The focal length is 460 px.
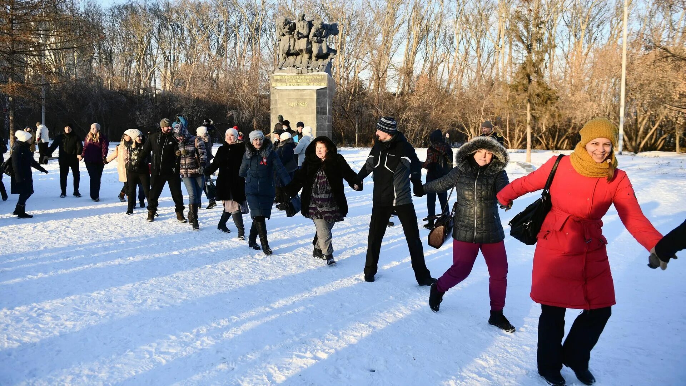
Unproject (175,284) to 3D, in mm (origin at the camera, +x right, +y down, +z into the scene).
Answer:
(-1646, 901, 4555)

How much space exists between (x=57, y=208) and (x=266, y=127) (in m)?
25.5

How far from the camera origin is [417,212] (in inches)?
362

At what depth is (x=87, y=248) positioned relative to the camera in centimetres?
582

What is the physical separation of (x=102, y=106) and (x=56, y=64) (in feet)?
40.7

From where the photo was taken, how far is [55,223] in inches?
288

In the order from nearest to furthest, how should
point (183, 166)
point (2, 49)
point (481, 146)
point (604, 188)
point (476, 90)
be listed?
1. point (604, 188)
2. point (481, 146)
3. point (183, 166)
4. point (2, 49)
5. point (476, 90)

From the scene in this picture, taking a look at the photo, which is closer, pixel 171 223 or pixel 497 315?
pixel 497 315

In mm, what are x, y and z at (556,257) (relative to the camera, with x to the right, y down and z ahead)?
(1291, 391, 2805)

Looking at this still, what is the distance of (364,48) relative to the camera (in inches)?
1372

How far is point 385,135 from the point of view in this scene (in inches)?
184

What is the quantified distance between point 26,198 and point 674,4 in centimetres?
1801

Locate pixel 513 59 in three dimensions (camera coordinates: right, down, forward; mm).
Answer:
(8335, -6516, 22672)

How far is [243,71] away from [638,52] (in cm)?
2606

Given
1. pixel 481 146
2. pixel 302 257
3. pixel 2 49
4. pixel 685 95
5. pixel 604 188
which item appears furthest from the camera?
pixel 685 95

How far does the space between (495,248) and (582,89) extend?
29.3m

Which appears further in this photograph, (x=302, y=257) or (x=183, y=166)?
(x=183, y=166)

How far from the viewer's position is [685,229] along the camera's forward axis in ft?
7.59

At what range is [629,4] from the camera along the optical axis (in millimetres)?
25750

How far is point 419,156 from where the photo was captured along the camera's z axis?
21.2 m

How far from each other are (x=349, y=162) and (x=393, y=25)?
21.7 metres

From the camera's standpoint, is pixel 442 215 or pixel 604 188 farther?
pixel 442 215

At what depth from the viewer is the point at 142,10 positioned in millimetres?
45469
